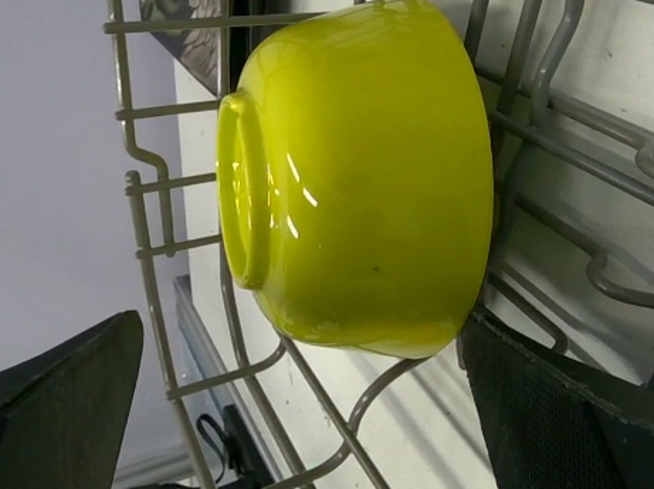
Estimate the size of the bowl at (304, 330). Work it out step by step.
Physical size ~ 9.0 cm
Edges: (348, 9), (363, 351)
Apparent size = sqrt((363 - 348)**2 + (351 - 9)**2) = 342 px
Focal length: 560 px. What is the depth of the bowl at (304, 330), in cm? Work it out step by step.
Depth = focal length * physical size / apparent size = 560 * 9.0 / 342 = 14.7 cm
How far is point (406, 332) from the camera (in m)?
0.14
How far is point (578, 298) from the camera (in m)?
0.15
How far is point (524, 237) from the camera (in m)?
0.16
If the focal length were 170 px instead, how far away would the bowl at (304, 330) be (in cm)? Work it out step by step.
Depth = focal length * physical size / apparent size = 170 * 9.0 / 342 = 4.5 cm
